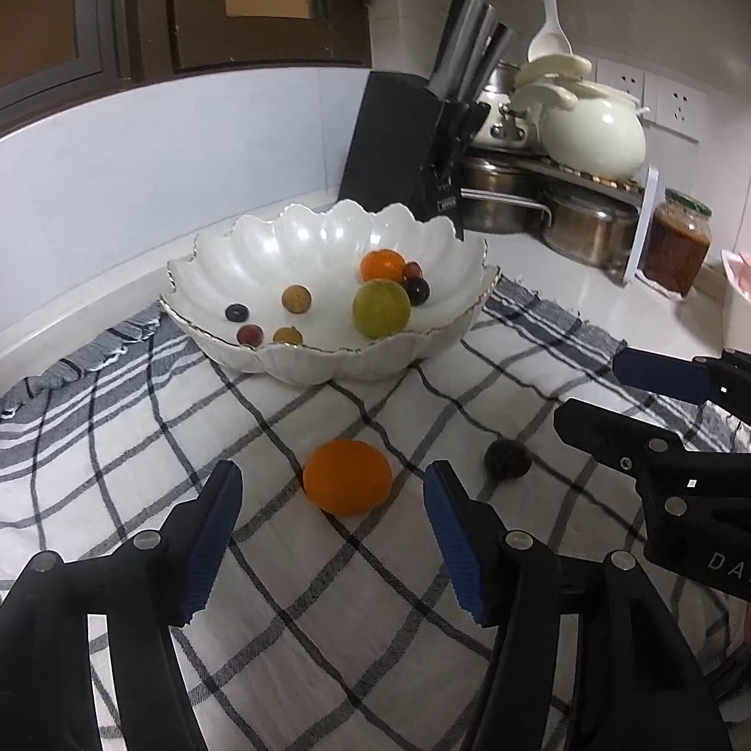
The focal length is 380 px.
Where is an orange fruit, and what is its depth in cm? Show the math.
Position in the image: (381, 266)
Endpoints: (359, 264), (405, 267)
Apparent size = √((405 − 359)² + (267 − 264)²) = 46 px
True size ≈ 4.5 cm
Depth = focal length × true size ÷ apparent size = 380 × 4.5 ÷ 46 = 37.2 cm
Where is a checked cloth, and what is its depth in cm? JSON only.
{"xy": [276, 598], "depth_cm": 16.6}
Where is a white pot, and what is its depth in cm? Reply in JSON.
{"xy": [592, 133], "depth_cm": 30.3}
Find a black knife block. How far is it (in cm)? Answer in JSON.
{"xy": [402, 145], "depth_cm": 35.7}
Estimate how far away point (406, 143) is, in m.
0.35
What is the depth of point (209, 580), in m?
0.08
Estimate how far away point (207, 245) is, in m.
0.35
